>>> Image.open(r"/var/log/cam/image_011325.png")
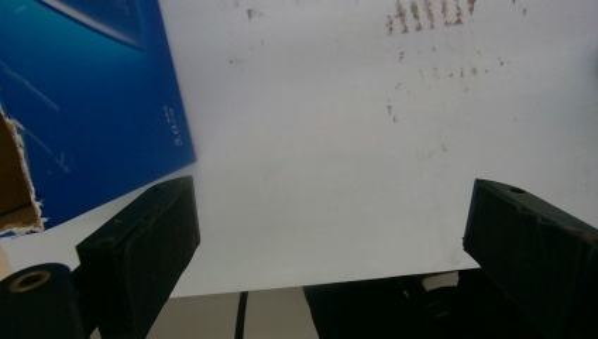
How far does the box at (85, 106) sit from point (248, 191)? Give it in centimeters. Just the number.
15.5
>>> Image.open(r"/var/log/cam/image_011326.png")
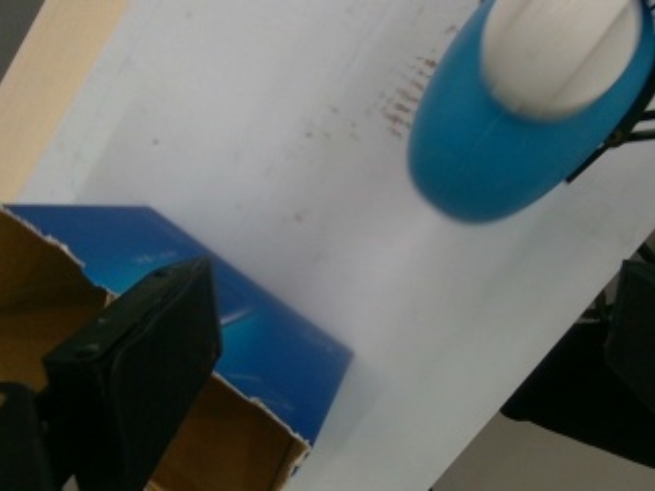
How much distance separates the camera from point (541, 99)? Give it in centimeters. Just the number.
9.7
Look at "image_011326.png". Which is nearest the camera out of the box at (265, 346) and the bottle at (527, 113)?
bottle
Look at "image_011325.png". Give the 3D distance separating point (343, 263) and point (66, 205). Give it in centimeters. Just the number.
23.2
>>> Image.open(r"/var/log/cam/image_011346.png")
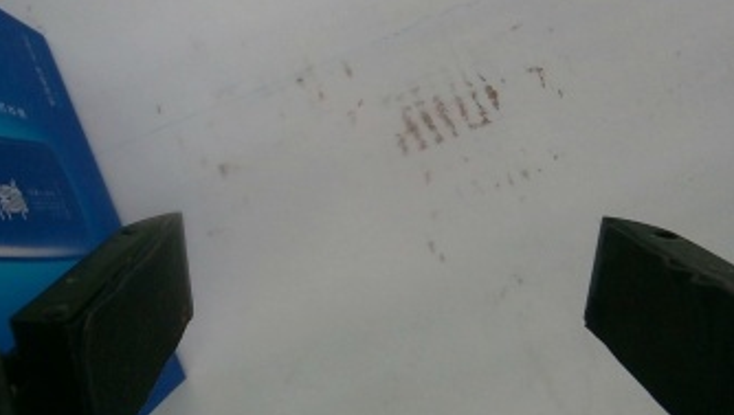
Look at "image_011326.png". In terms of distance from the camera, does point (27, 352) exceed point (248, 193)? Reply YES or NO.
NO.
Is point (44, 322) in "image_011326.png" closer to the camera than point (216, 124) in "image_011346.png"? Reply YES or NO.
NO.
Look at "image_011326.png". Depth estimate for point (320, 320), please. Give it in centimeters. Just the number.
42.3
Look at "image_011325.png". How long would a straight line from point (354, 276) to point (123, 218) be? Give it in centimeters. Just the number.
26.6
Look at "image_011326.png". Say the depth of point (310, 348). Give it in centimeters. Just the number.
37.3
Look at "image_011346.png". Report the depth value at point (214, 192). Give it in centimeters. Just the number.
30.3
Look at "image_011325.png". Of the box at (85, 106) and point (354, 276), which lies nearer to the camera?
box at (85, 106)
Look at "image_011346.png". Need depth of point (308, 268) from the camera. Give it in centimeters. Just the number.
30.6
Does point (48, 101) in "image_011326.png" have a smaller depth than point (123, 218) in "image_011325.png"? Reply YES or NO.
NO.
